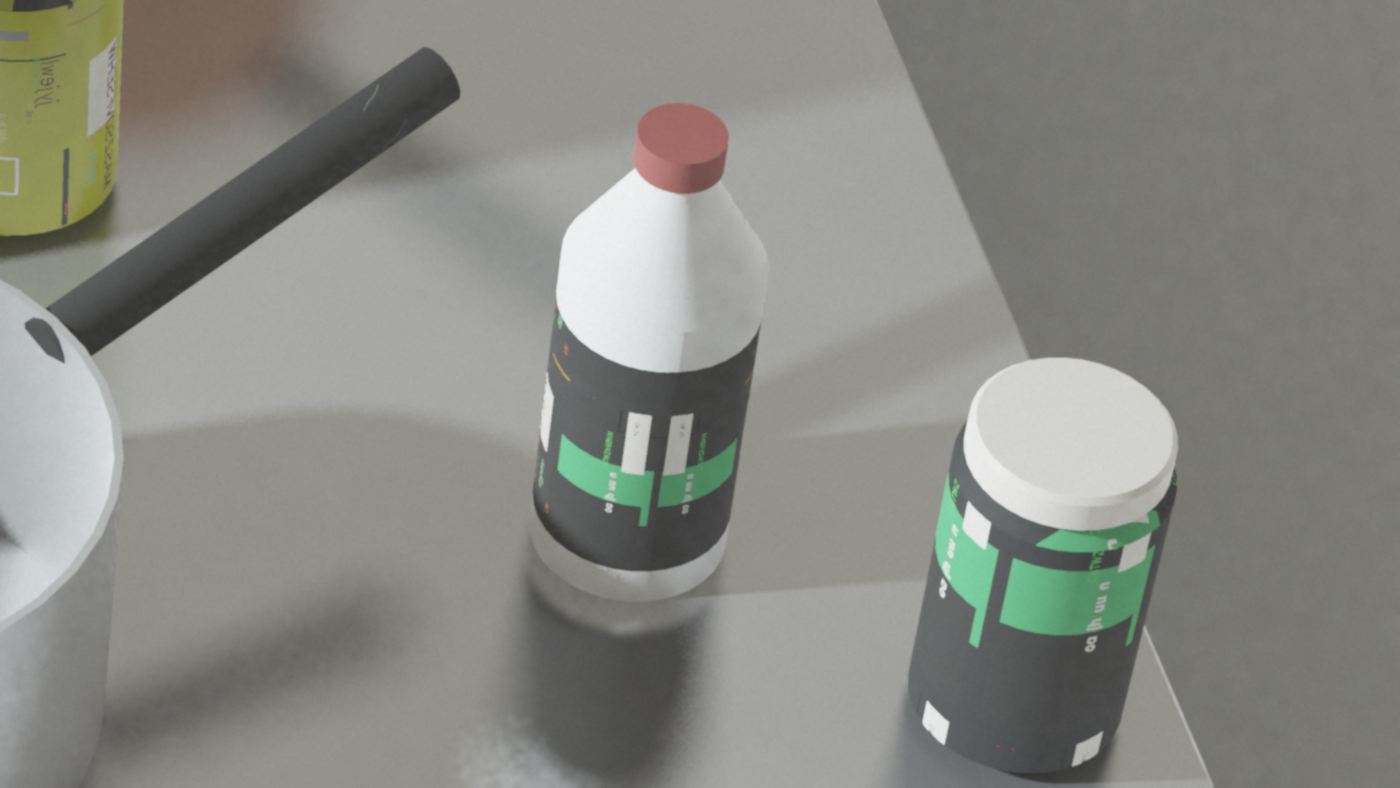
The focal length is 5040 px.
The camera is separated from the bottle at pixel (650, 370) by 1.66 metres.
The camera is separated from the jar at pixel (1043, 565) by 1.63 metres.
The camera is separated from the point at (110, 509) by 1.58 metres.
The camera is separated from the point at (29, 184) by 1.81 metres.
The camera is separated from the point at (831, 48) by 1.96 metres.
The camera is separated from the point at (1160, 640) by 2.49 metres.
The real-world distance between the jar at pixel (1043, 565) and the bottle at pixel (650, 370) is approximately 0.15 metres.
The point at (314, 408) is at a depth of 1.79 metres.
